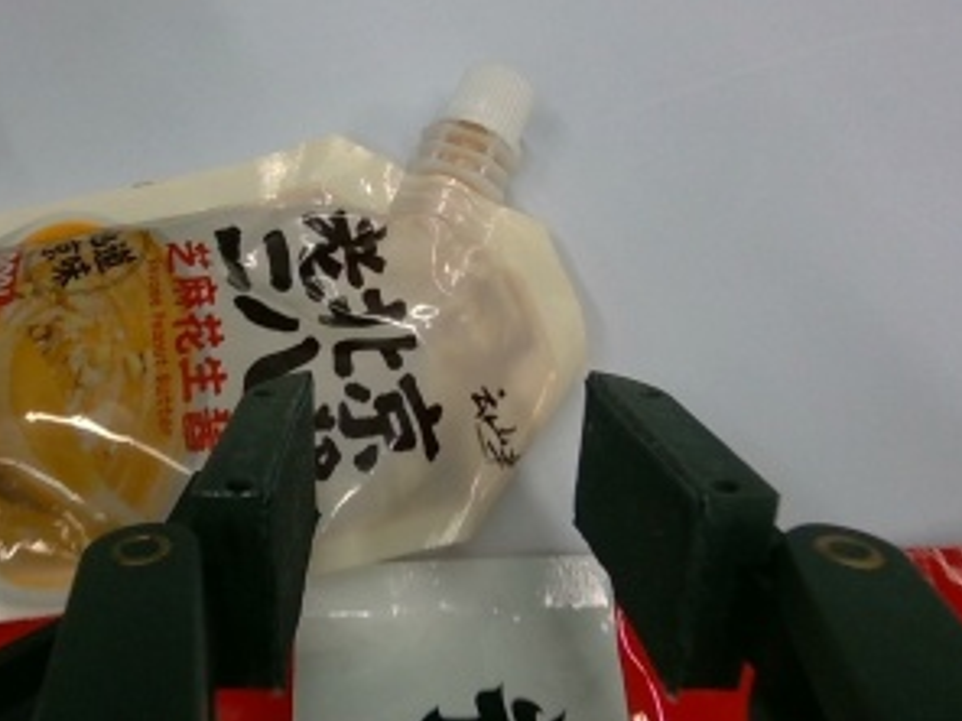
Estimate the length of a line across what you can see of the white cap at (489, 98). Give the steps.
Real size ~ 1.5 cm
Edge pixels: (463, 85), (524, 116)
Apparent size = sqrt((524 - 463)**2 + (116 - 85)**2) = 68 px
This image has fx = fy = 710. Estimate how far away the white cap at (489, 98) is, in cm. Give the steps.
Distance = focal length * real size / apparent size = 710 * 1.5 / 68 = 15.7 cm
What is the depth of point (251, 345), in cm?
13.1
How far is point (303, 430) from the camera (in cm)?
9.0
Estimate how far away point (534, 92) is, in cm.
16.8
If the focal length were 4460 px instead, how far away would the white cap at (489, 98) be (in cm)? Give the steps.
Distance = focal length * real size / apparent size = 4460 * 1.5 / 68 = 98.4 cm
